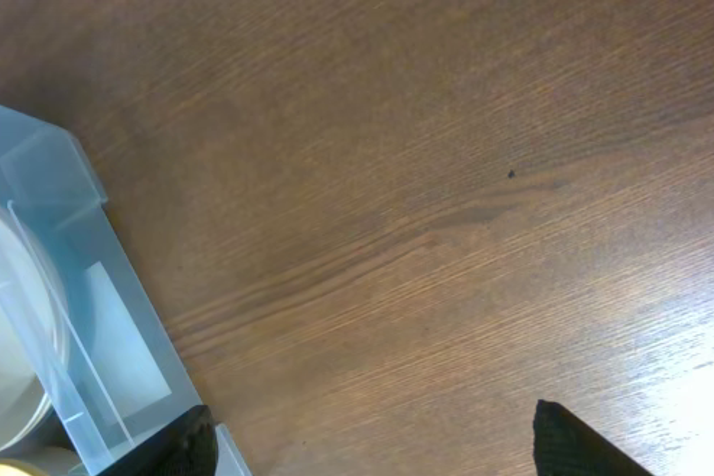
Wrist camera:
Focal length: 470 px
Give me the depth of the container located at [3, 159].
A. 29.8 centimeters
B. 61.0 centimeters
A
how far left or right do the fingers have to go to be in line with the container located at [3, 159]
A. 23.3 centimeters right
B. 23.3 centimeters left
B
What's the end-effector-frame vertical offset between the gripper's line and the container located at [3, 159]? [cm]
0.5 centimeters up
